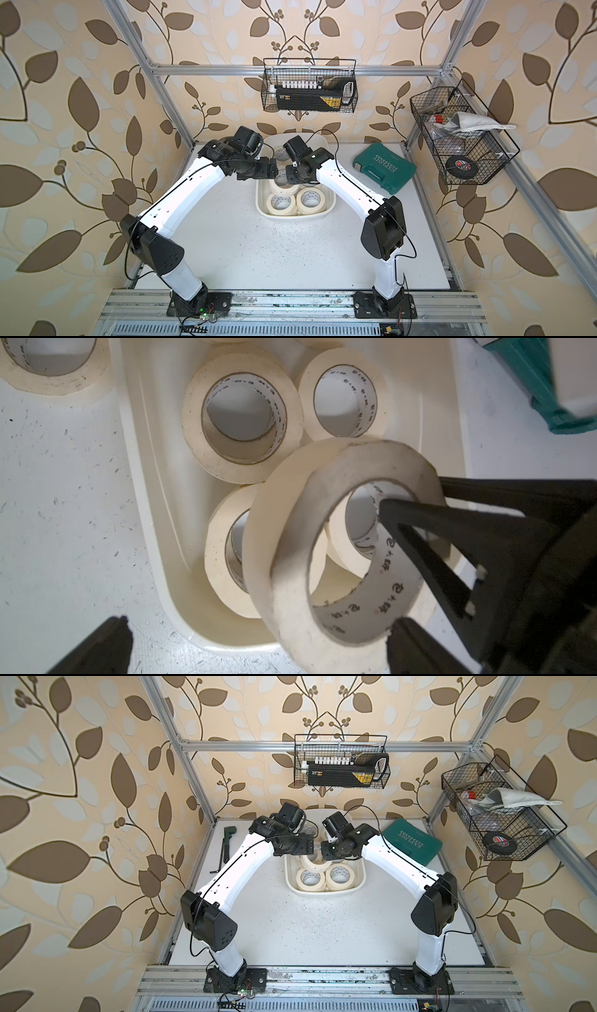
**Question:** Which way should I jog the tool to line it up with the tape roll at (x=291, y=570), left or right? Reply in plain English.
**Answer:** The tape roll at (x=291, y=570) lies to the gripper's right.

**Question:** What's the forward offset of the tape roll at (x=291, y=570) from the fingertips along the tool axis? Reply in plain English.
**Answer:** Along the gripper's pointing direction, the tape roll at (x=291, y=570) lies ahead of the fingertips by 3.5 cm.

